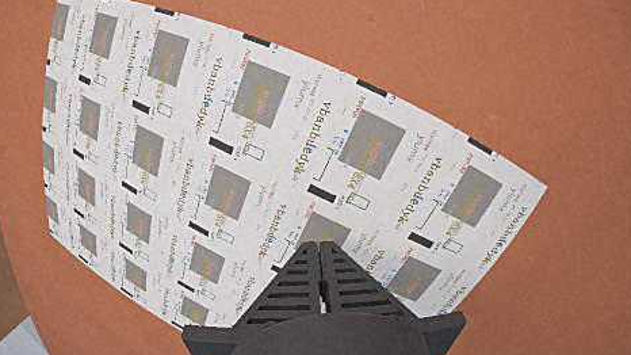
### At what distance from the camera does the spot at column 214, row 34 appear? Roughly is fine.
12 cm

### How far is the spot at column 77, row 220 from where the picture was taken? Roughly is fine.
18 cm

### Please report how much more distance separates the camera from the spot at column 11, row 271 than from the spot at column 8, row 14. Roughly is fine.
32 cm

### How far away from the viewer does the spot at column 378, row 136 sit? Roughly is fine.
12 cm

